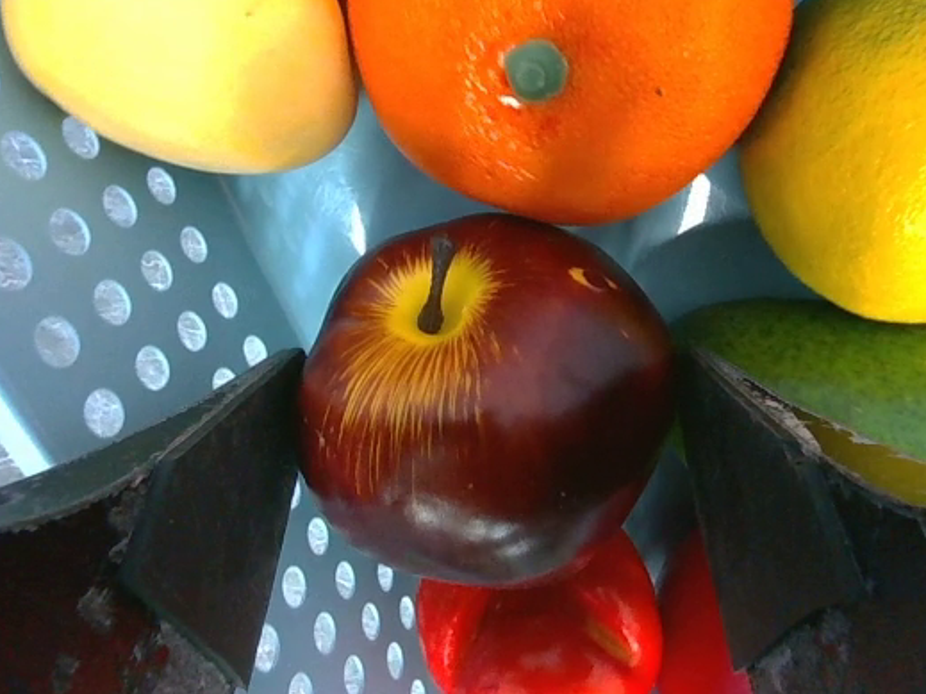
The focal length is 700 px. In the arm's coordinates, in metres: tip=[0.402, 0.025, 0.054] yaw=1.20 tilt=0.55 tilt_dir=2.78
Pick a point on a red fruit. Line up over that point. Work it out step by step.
Red fruit: pixel (545, 630)
Going straight down, the gripper lands at: (490, 361)
Offset right in the image ≈ 0.012 m
Offset up in the image ≈ -0.059 m
Image right, in the arm's axes = (cos(yaw), sin(yaw)) = (cos(1.20), sin(1.20)) = (0.362, 0.932)
Image up, in the arm's axes = (-sin(yaw), cos(yaw)) = (-0.932, 0.362)
Move = offset right × image right + offset up × image up = 0.012 × (0.362, 0.932) + (-0.059) × (-0.932, 0.362) = (0.059, -0.010) m
Target = tip + move = (0.402, 0.025) + (0.059, -0.010) = (0.461, 0.015) m
Distance to move = √(0.059² + (-0.010)²) = 0.060 m
Lined up before moving (within 0.02 m)? 0.060 ≥ 0.02, so no
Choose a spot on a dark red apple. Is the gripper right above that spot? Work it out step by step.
Dark red apple: pixel (482, 434)
Going straight down, the gripper lands at: (490, 361)
Offset right in the image ≈ -0.001 m
Offset up in the image ≈ 0.008 m (as if seen from straight overhead; perspective puts the point's pixel below the landing spot)
Image right, in the arm's axes = (cos(yaw), sin(yaw)) = (cos(1.20), sin(1.20)) = (0.362, 0.932)
Image up, in the arm's axes = (-sin(yaw), cos(yaw)) = (-0.932, 0.362)
Move = offset right × image right + offset up × image up = -0.001 × (0.362, 0.932) + 0.008 × (-0.932, 0.362) = (-0.008, 0.002) m
Target = tip + move = (0.402, 0.025) + (-0.008, 0.002) = (0.394, 0.027) m
Distance to move = √((-0.008)² + 0.002²) = 0.008 m
Lined up (within 0.02 m)? 0.008 < 0.02, so yes
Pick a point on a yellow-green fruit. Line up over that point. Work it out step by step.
Yellow-green fruit: pixel (919, 113)
Going straight down, the gripper lands at: (490, 361)
Offset right in the image ≈ 0.068 m
Offset up in the image ≈ 0.054 m
Image right, in the arm's axes = (cos(yaw), sin(yaw)) = (cos(1.20), sin(1.20)) = (0.362, 0.932)
Image up, in the arm's axes = (-sin(yaw), cos(yaw)) = (-0.932, 0.362)
Move = offset right × image right + offset up × image up = 0.068 × (0.362, 0.932) + 0.054 × (-0.932, 0.362) = (-0.026, 0.083) m
Target = tip + move = (0.402, 0.025) + (-0.026, 0.083) = (0.376, 0.108) m
Distance to move = √((-0.026)² + 0.083²) = 0.087 m
Lined up before moving (within 0.02 m)? 0.087 ≥ 0.02, so no
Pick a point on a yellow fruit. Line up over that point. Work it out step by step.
Yellow fruit: pixel (179, 6)
Going straight down, the gripper lands at: (490, 361)
Offset right in the image ≈ -0.046 m
Offset up in the image ≈ 0.071 m
Image right, in the arm's axes = (cos(yaw), sin(yaw)) = (cos(1.20), sin(1.20)) = (0.362, 0.932)
Image up, in the arm's axes = (-sin(yaw), cos(yaw)) = (-0.932, 0.362)
Move = offset right × image right + offset up × image up = -0.046 × (0.362, 0.932) + 0.071 × (-0.932, 0.362) = (-0.083, -0.017) m
Target = tip + move = (0.402, 0.025) + (-0.083, -0.017) = (0.319, 0.008) m
Distance to move = √((-0.083)² + (-0.017)²) = 0.085 m
Lined up before moving (within 0.02 m)? 0.085 ≥ 0.02, so no
